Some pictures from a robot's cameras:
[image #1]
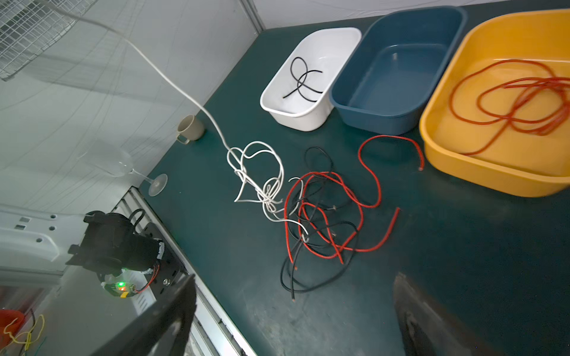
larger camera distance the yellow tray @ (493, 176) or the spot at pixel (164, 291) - The spot at pixel (164, 291).
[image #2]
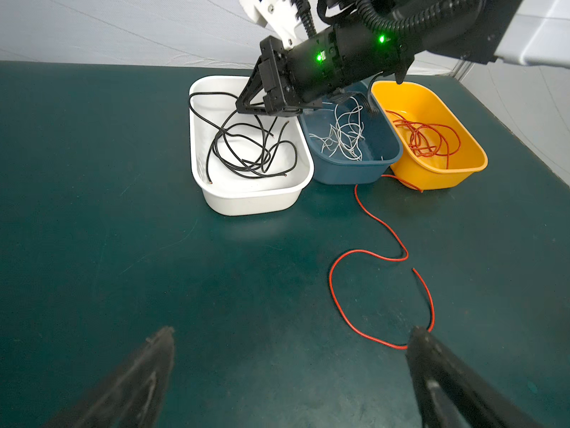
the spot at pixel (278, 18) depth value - 25.8 centimeters.
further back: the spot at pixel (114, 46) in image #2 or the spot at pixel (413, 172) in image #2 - The spot at pixel (114, 46) in image #2.
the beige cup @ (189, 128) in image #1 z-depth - 57.3 centimeters.
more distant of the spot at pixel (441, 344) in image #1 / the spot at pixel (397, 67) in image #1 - The spot at pixel (397, 67) in image #1.
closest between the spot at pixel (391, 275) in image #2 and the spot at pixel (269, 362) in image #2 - The spot at pixel (269, 362) in image #2.
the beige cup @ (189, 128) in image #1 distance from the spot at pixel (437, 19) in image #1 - 61.8 centimeters.
